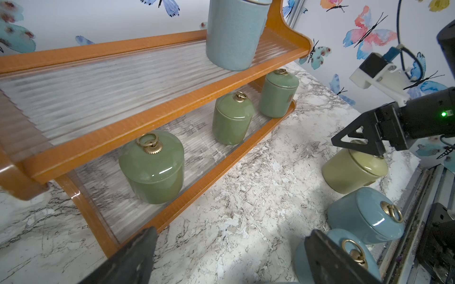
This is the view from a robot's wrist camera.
the yellow canister at pixel <353, 169> sideways correction (centimeters; positive means right)	+23.6
fingertip-to-green canister at pixel <150, 159> distance (centimeters)	13.1
forward distance from the jaw tips along the gripper's pointing direction to the pale blue canister at pixel <343, 238> (centimeters)	6.7
required lateral move for the pale blue canister at pixel <343, 238>	right
